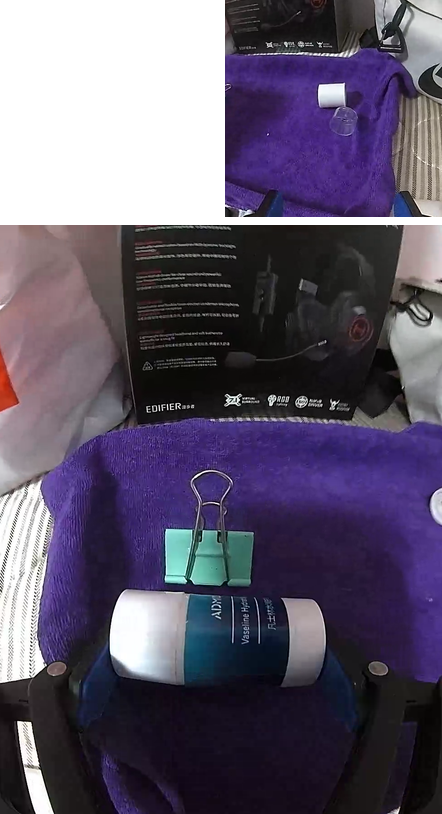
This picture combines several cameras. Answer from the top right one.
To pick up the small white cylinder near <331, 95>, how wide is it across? 1.3 in
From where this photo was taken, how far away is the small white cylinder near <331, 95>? 10.0 in
